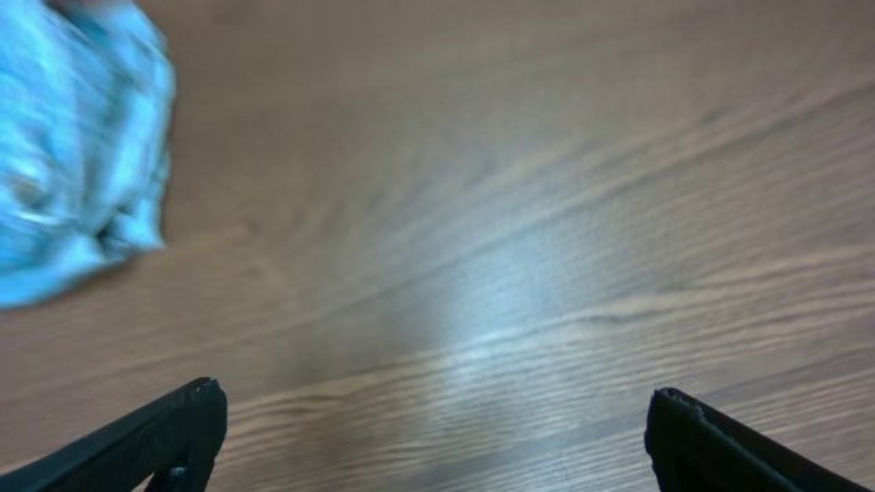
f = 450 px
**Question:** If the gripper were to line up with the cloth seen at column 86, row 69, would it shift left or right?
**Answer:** Left.

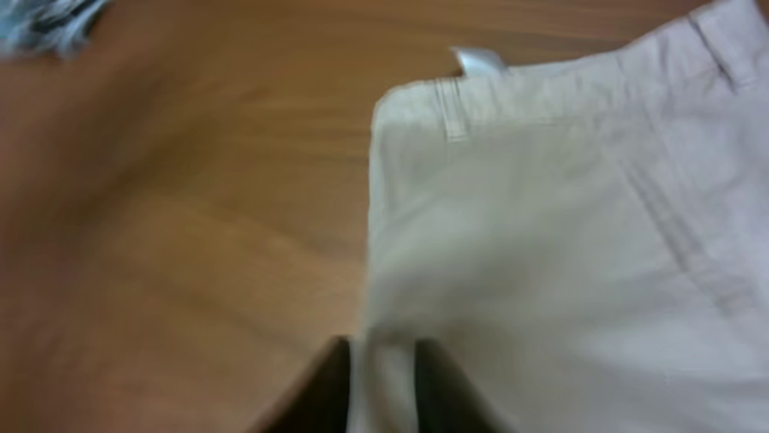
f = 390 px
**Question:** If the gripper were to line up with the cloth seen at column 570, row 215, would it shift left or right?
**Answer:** Right.

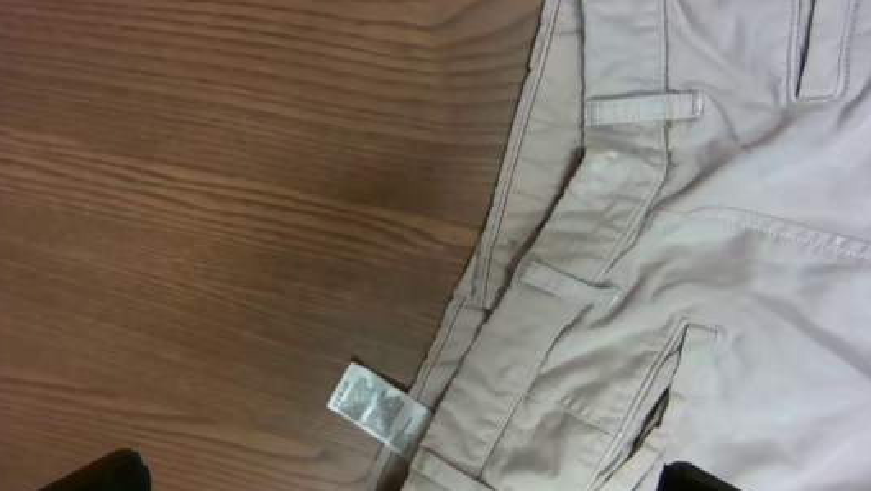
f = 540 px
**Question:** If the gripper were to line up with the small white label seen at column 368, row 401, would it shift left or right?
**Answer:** Left.

